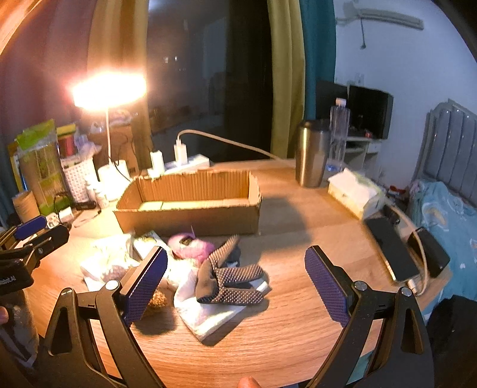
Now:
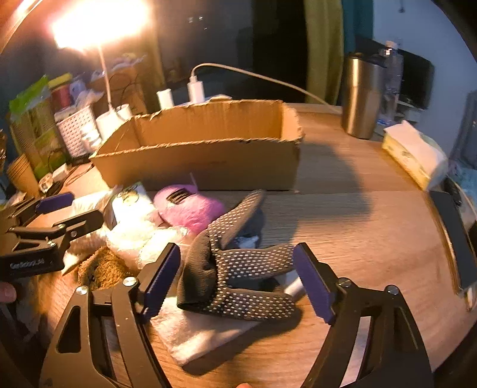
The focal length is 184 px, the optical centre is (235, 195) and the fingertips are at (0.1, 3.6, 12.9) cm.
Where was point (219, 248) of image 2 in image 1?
[217, 267]
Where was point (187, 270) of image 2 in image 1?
[200, 279]
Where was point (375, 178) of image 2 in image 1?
[318, 218]
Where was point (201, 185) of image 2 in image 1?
[196, 233]
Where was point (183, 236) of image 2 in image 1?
[194, 264]
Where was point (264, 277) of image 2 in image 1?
[243, 282]
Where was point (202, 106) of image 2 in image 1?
[192, 174]
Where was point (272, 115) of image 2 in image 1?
[241, 181]
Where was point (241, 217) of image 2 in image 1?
[227, 250]
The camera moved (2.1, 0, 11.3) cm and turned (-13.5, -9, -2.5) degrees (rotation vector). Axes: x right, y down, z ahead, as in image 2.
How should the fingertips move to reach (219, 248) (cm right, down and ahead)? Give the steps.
Match in image 1: (217, 267)
Lens distortion: too large to triangulate
Depth: about 12.7 cm
Right of the camera: about -1.2 cm
Down from the camera: about 3.8 cm
From the fingertips = (right, down, depth) - fingertips = (-1.2, 3.8, 12.7) - (0.1, 3.6, 12.9) = (-1.3, 0.2, -0.2) cm
Between the fingers? yes
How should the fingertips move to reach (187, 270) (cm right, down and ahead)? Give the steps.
Match in image 1: (200, 279)
Lens distortion: small
Corrected for the turn = (200, 279) rotated by (13.5, 9, 2.5) degrees = (228, 229)
Shift in x = 228 - 187 = 41 px
Pixels from centre = 228 - 235 = -7 px
Depth = (focal length * move right - pixels from centre * move ahead) / shift = (184 * 2.1 - (-7) * 11.3) / 41 = (386.4 - (-79.1)) / 41 = 465.5 / 41 = 11.4 cm
Right of the camera: about -3.2 cm
Down from the camera: about 5.0 cm
From the fingertips = (right, down, depth) - fingertips = (-3.2, 5.0, 11.4) - (0.1, 3.6, 12.9) = (-3.3, 1.4, -1.5) cm
Between the fingers? maybe
